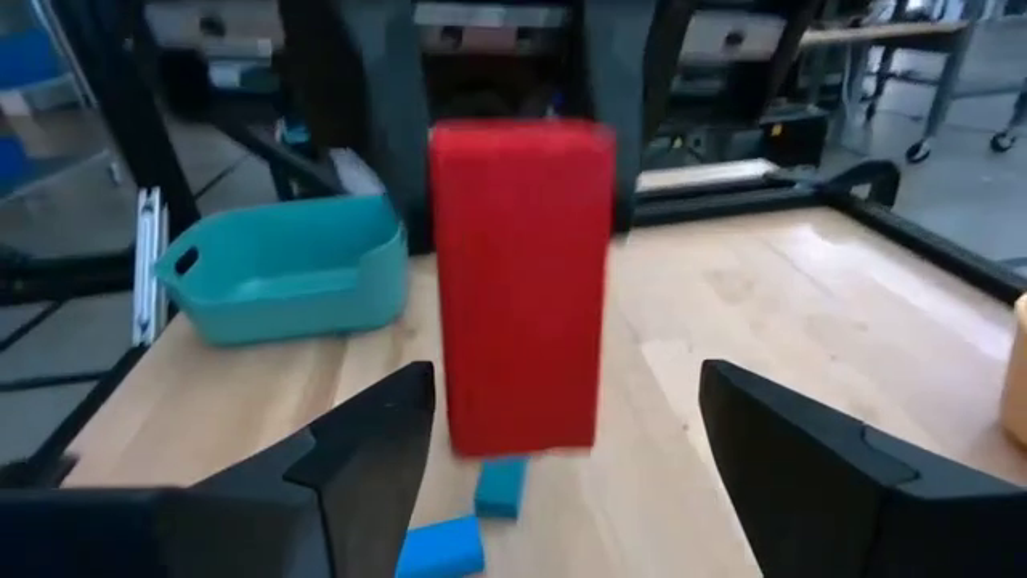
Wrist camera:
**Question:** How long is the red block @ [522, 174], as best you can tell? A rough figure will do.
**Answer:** Approx. 6 centimetres.

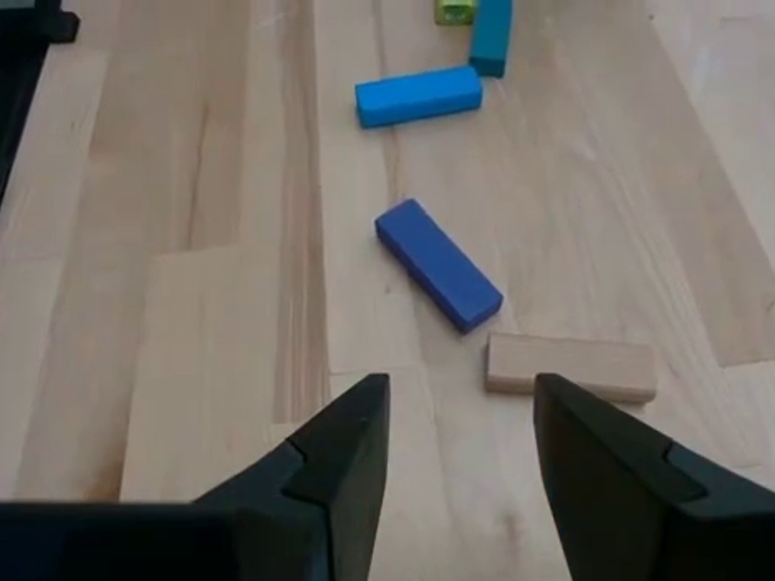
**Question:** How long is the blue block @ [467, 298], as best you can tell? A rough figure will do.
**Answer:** Approx. 8 centimetres.

